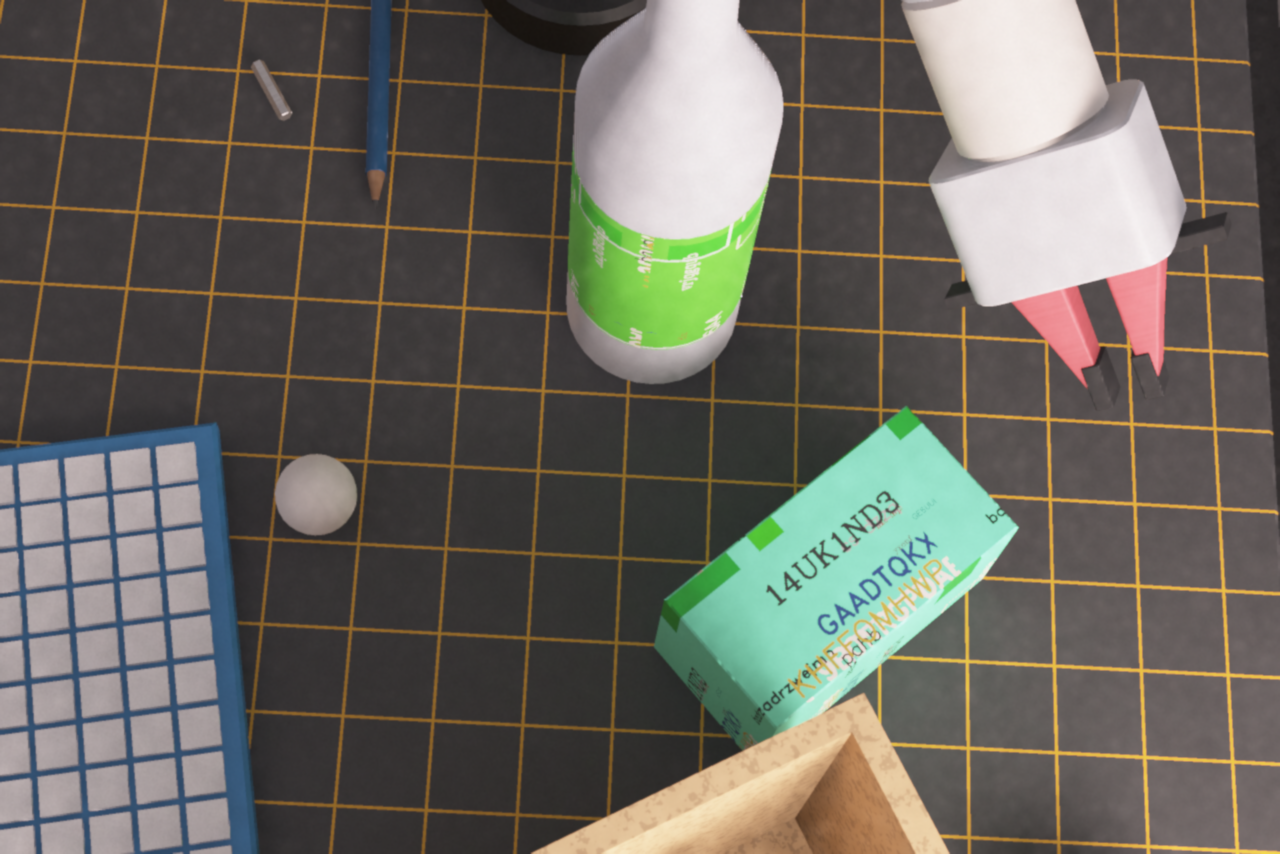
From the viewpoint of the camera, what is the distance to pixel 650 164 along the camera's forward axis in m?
0.77

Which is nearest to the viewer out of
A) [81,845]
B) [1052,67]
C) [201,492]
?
[1052,67]

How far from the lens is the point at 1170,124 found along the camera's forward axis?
3.324 ft

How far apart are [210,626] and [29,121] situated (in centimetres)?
25.9

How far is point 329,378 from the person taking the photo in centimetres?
95.0

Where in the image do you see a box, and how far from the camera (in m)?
(832,582), 0.851 m

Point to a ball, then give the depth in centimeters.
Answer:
[316, 494], 89.6 centimeters

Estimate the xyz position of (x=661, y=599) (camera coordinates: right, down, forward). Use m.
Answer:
(0.009, 0.073, 0.923)

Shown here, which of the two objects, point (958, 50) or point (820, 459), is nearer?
point (958, 50)

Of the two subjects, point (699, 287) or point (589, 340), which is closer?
point (699, 287)

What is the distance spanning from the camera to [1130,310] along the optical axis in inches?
32.97

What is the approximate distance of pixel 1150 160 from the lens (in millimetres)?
805

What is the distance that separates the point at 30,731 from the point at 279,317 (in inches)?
8.20

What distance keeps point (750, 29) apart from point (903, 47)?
0.237 feet

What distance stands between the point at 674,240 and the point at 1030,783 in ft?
0.91

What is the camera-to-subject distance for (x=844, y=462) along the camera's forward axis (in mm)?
868

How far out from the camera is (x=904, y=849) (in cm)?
73.4

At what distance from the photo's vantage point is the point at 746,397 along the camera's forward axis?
37.64 inches

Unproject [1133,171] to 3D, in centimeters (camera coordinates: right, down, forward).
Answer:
(17.9, -9.3, 79.2)
